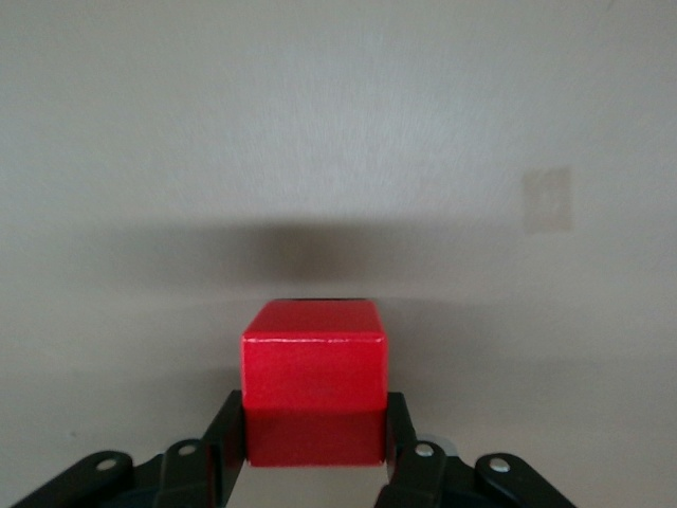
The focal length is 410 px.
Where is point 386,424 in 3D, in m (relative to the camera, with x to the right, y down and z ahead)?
(0.015, 0.057, 0.140)

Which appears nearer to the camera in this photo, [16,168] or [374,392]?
[374,392]

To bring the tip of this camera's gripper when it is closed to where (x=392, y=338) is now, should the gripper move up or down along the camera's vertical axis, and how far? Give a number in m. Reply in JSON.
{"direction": "up", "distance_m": 0.025}

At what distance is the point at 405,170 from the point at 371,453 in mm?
114

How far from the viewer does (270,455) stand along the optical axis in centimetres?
14.2

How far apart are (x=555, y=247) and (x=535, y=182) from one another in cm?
3.2

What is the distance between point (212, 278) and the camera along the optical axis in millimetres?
186

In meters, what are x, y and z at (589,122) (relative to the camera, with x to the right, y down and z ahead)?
(0.109, -0.060, 0.179)

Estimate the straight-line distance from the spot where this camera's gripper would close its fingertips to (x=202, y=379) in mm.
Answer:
64

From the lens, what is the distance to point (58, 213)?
180mm

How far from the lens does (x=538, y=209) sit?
18.5cm

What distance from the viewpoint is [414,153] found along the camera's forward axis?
0.589 feet

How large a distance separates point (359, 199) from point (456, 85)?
2.52 inches

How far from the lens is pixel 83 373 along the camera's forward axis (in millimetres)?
192

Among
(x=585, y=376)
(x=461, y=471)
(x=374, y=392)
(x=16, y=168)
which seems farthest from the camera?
(x=585, y=376)

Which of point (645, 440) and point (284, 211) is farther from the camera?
point (645, 440)

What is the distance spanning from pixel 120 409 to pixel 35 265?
0.254ft

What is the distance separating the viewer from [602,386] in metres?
0.200

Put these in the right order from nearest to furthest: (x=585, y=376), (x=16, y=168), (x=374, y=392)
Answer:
(x=374, y=392)
(x=16, y=168)
(x=585, y=376)

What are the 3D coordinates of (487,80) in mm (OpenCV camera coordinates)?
(63, -76, 175)

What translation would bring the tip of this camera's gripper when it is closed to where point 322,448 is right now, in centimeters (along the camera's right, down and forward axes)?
(0.4, 0.3, -2.3)

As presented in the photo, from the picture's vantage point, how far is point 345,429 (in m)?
0.140

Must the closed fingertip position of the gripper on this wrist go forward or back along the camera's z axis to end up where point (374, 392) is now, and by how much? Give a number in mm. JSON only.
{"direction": "back", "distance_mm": 25}

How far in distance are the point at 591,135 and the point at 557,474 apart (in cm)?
16.6

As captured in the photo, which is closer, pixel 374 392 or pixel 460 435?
pixel 374 392

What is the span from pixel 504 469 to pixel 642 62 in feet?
0.588

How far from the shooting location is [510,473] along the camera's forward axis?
0.103 meters
